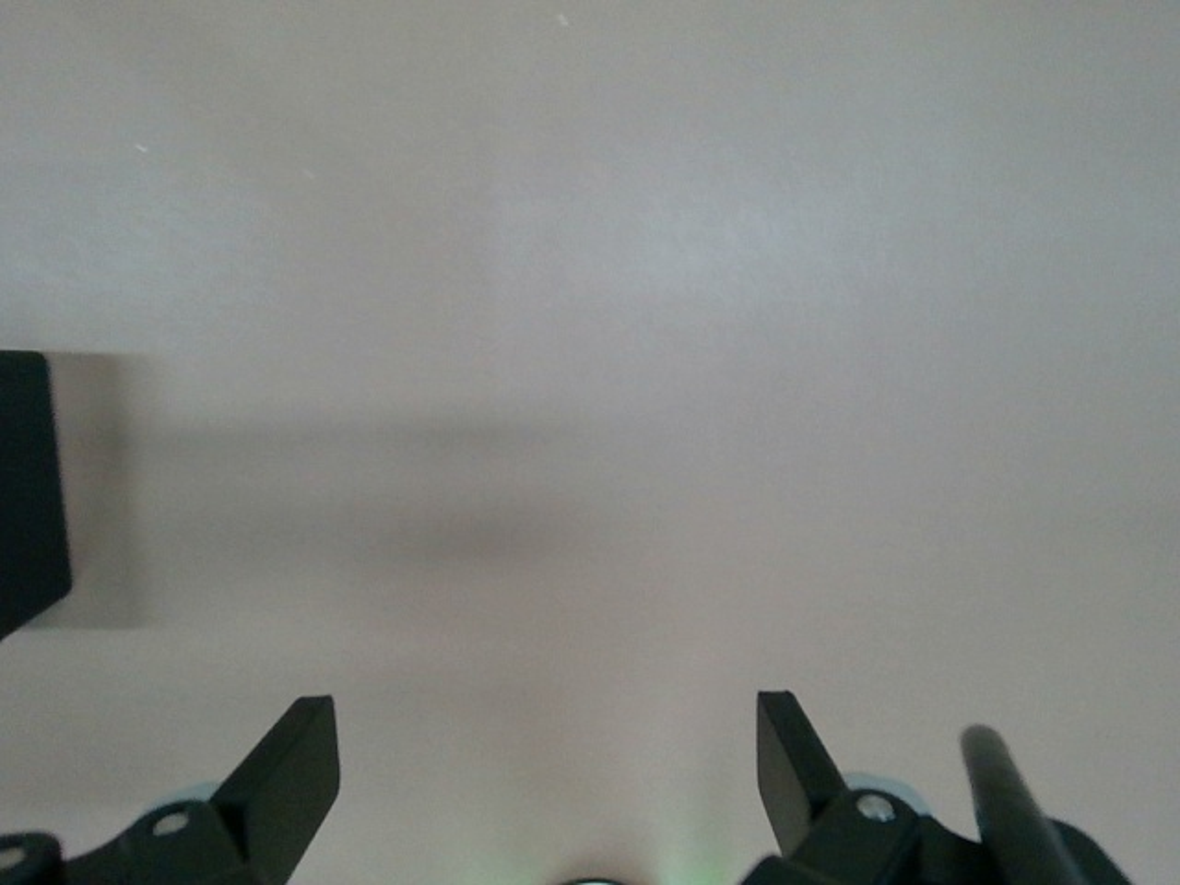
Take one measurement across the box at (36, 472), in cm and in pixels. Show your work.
Actual size ≈ 22.5 cm
Endpoints: (36, 353), (36, 616)
Size in pixels = 616 - 353 = 263 px
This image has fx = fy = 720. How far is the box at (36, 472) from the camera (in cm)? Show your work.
Distance from the camera = focal length * actual size / size in pixels = 720 * 22.5 / 263 = 61.6 cm
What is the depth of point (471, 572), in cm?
65.4
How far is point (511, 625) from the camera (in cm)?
66.3
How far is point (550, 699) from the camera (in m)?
0.676
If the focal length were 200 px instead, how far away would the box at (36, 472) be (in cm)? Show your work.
Distance from the camera = focal length * actual size / size in pixels = 200 * 22.5 / 263 = 17.1 cm
